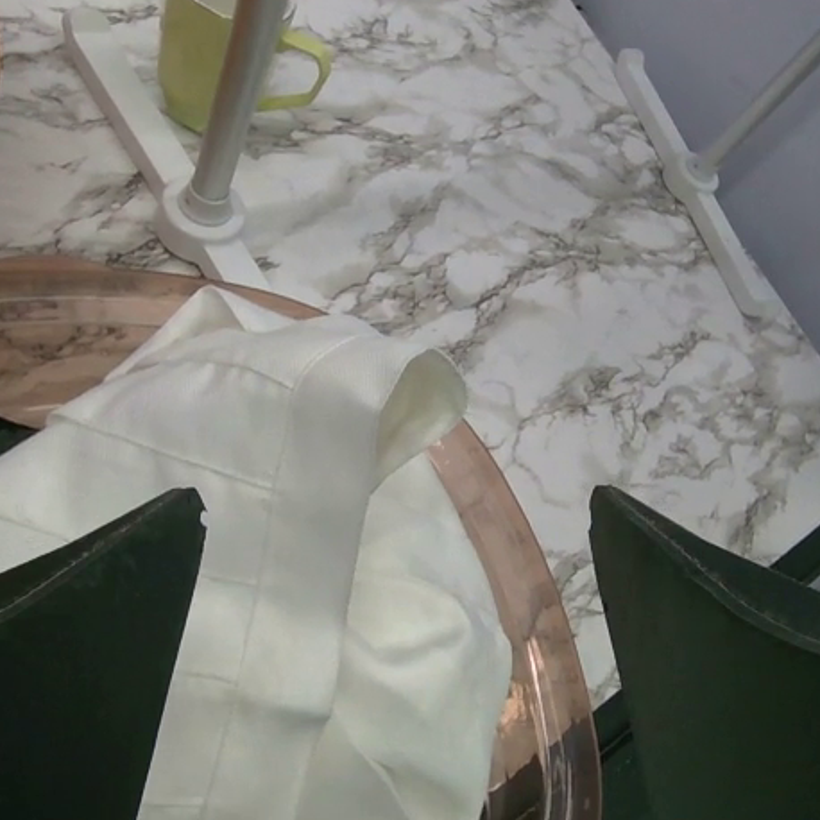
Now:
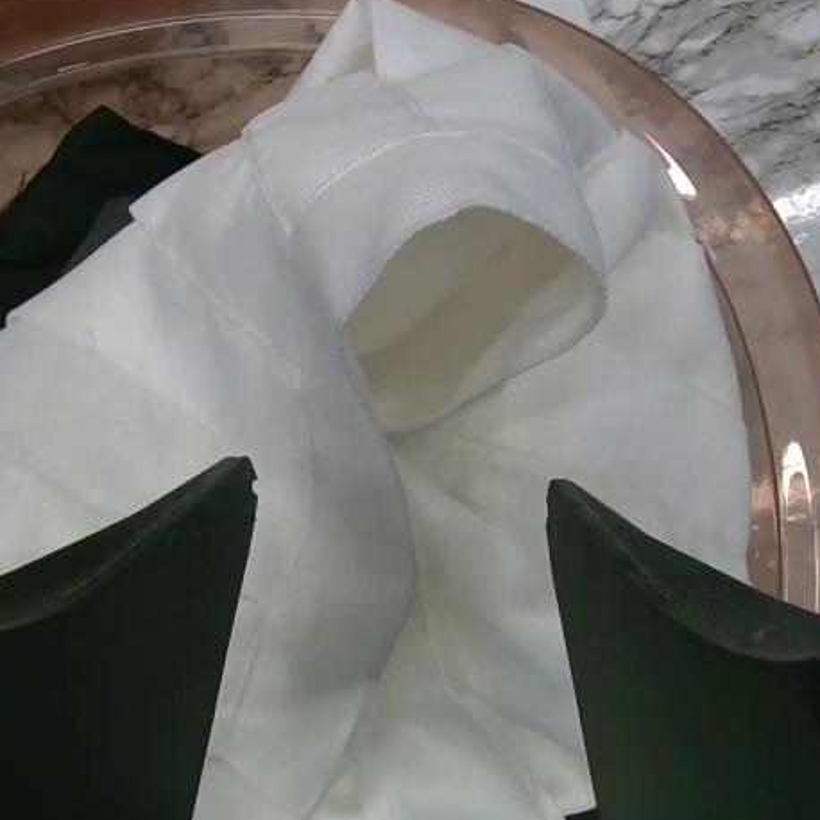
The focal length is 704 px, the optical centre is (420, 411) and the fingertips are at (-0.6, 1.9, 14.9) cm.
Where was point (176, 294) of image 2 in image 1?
[120, 462]
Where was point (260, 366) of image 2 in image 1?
[223, 491]
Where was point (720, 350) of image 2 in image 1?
[447, 502]
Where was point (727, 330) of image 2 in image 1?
[446, 490]
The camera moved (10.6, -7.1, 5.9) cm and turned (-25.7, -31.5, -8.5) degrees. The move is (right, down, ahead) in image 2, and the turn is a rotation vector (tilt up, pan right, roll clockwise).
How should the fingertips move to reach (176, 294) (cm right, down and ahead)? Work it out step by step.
Same point in image 1: (120, 462)
Lens distortion: small
With the camera's turn undone = (120, 462) rotated by (25.7, 31.5, 8.5) degrees = (543, 117)
Disparity in x = 543 - 176 = 367 px
Pixels from centre = 543 - 420 = 123 px
Depth = (focal length * move right - pixels from centre * move ahead) / disparity = (704 * 10.6 - 123 * 5.9) / 367 = (7462.4 - 725.7) / 367 = 6736.7 / 367 = 18.4 cm
Right of the camera = (x - centre x) * depth / focal length = (176 - 420) * 18.4 / 704 = -6.4 cm
Down from the camera = (y - centre y) * depth / focal length = (294 - 411) * 18.4 / 704 = -3.1 cm
Offset = (right, down, depth) - fingertips = (-6.4, -3.1, 18.4) - (-0.6, 1.9, 14.9) = (-5.8, -5.0, 3.5) cm
Between the fingers? no
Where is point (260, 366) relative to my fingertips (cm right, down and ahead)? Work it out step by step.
Same point in image 1: (223, 491)
Lens distortion: small
With the camera's turn undone = (223, 491) rotated by (25.7, 31.5, 8.5) degrees = (641, 156)
Disparity in x = 641 - 260 = 381 px
Pixels from centre = 641 - 420 = 221 px
Depth = (focal length * move right - pixels from centre * move ahead) / disparity = (704 * 10.6 - 221 * 5.9) / 381 = (7462.4 - 1303.9) / 381 = 6158.5 / 381 = 16.2 cm
Right of the camera = (x - centre x) * depth / focal length = (260 - 420) * 16.2 / 704 = -3.7 cm
Down from the camera = (y - centre y) * depth / focal length = (366 - 411) * 16.2 / 704 = -1.0 cm
Offset = (right, down, depth) - fingertips = (-3.7, -1.0, 16.2) - (-0.6, 1.9, 14.9) = (-3.1, -2.9, 1.3) cm
Between the fingers? no
